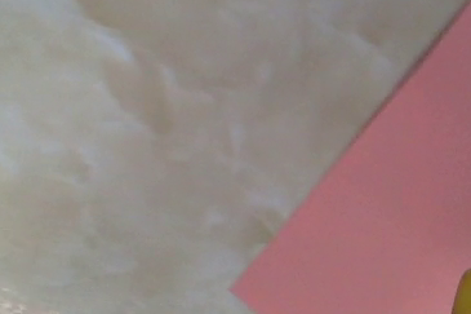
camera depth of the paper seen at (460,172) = 200 mm
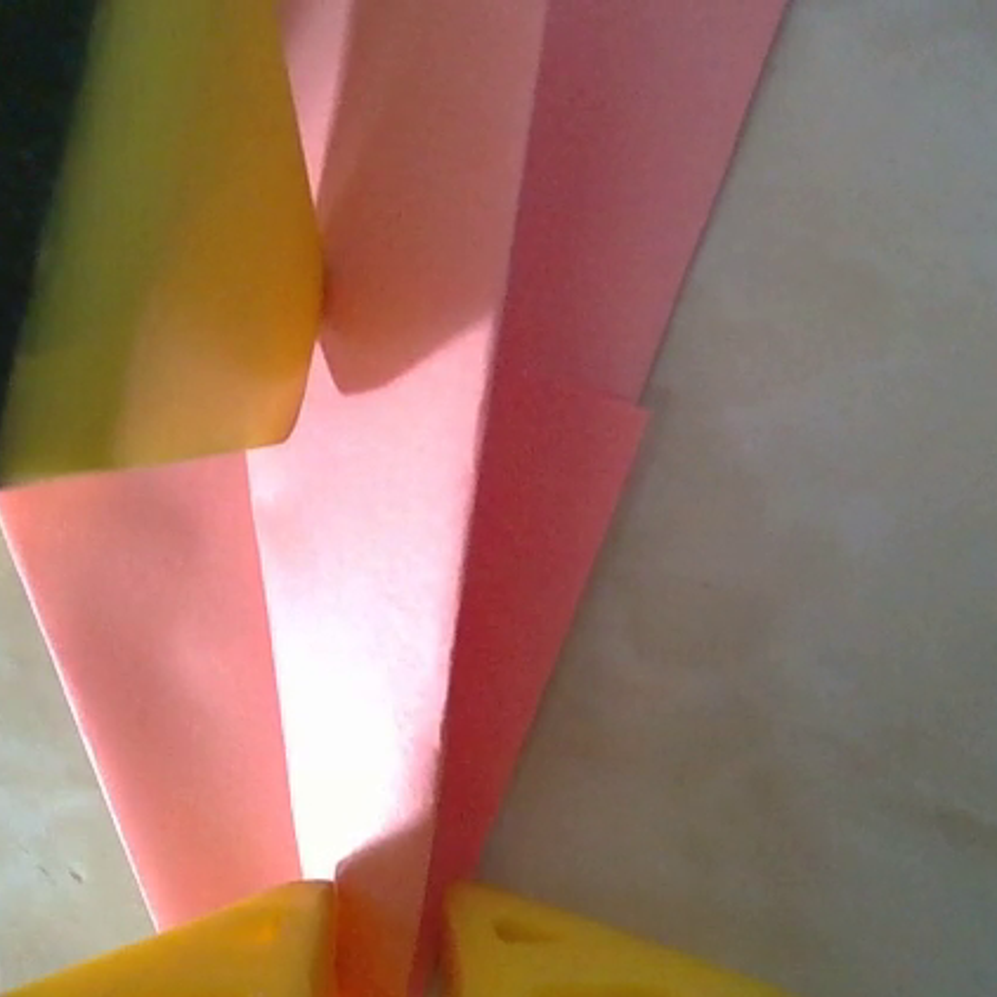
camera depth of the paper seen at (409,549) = 91 mm
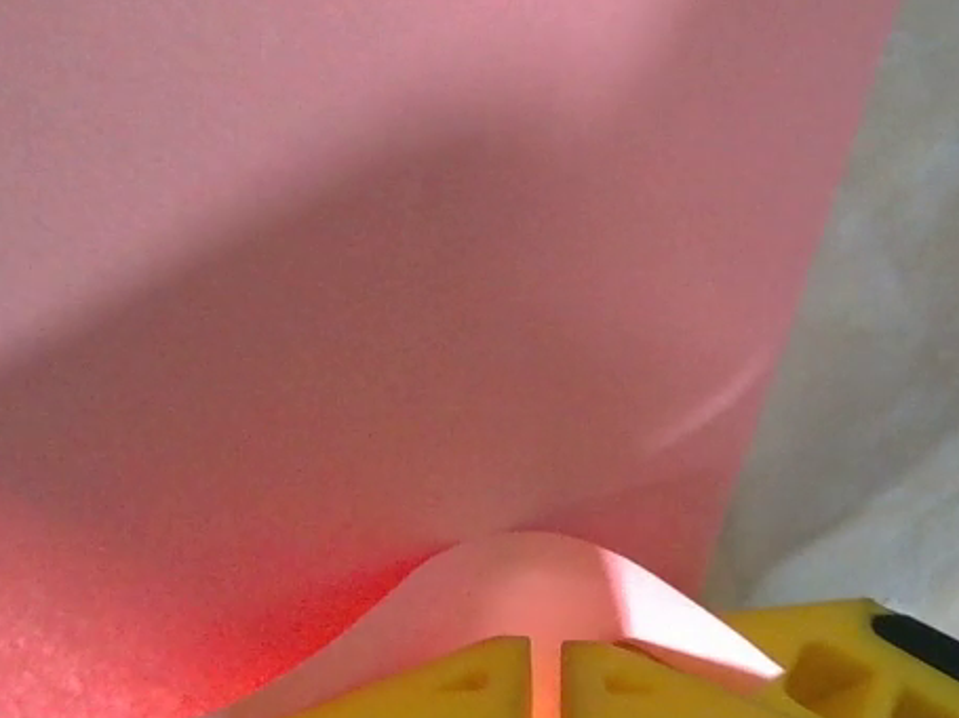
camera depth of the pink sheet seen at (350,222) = 72 mm
